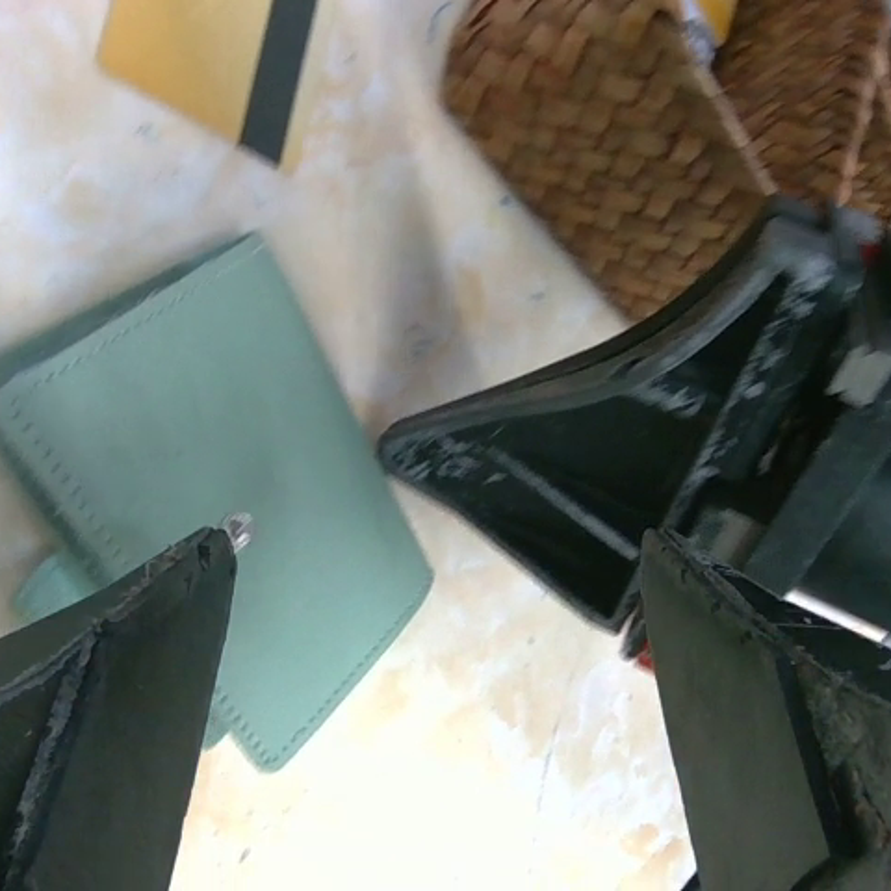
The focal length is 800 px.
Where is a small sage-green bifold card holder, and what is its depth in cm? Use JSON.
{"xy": [167, 418], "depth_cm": 16.7}
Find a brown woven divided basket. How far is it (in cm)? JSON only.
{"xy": [643, 143], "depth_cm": 22.5}
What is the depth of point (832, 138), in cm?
27.2
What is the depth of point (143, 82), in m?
0.182
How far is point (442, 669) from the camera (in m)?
0.253
